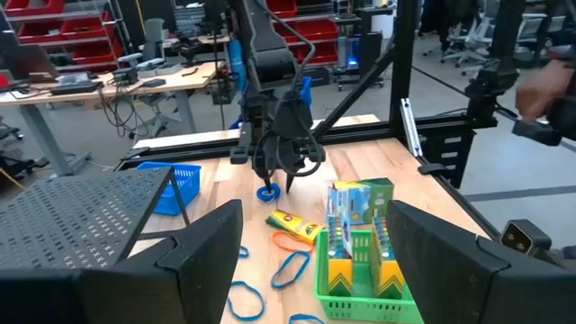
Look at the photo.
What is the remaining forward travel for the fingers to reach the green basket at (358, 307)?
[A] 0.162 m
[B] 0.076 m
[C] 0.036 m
[A] 0.162 m
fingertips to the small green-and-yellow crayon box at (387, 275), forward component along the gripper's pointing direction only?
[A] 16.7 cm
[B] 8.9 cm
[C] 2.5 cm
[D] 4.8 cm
[A] 16.7 cm
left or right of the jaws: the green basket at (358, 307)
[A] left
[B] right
[B] right
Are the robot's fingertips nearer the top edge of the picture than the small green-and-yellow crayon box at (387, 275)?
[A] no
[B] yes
[B] yes
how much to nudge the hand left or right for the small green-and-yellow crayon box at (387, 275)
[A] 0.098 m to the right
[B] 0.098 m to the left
[A] 0.098 m to the right
